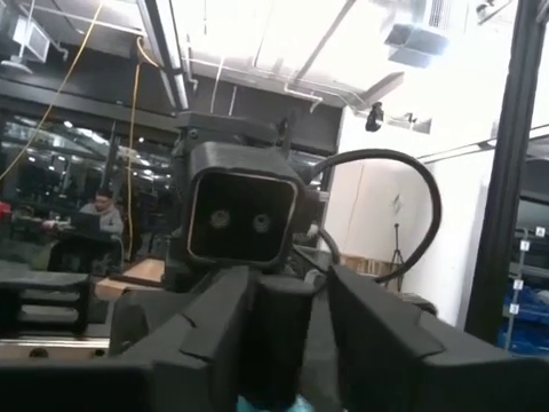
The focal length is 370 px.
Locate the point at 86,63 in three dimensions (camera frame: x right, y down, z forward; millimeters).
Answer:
(-2469, -1867, 4733)

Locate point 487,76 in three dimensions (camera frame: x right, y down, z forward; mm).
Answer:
(1927, -1175, 3416)

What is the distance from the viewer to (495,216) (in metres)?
0.584

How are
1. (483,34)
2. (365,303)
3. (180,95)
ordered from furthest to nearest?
(180,95) > (483,34) > (365,303)

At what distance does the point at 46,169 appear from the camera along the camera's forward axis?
4.506 m

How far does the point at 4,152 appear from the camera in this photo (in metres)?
4.487

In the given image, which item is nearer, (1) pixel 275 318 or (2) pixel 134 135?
(1) pixel 275 318

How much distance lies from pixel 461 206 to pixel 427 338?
15.301ft

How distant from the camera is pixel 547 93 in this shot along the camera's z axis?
273.0cm

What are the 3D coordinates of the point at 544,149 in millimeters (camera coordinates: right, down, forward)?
(3408, -713, 4778)

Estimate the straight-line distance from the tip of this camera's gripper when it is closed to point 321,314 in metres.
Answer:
0.046

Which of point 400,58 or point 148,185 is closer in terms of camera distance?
point 400,58

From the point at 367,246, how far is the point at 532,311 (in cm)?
193.9

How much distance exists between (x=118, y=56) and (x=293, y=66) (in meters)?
2.322

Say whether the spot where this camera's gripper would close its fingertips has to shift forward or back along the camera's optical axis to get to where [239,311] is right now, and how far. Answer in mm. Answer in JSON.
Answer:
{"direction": "back", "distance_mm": 28}

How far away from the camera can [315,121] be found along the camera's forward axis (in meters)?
5.324

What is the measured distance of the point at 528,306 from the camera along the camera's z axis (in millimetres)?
4323

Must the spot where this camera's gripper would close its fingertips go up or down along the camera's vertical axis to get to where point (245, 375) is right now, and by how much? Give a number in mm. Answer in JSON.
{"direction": "down", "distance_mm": 23}

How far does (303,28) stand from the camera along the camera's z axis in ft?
12.012

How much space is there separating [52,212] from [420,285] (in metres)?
4.490

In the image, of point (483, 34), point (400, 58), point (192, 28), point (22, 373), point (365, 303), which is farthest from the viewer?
point (192, 28)

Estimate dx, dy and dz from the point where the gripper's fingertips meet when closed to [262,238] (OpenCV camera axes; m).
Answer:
(-0.011, -0.006, 0.052)

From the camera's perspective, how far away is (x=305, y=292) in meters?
0.093

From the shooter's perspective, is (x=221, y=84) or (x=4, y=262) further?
(x=221, y=84)

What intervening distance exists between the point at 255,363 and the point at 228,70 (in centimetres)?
508.3

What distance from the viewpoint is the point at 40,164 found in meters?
4.511

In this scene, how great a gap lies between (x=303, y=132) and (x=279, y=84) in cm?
75.0
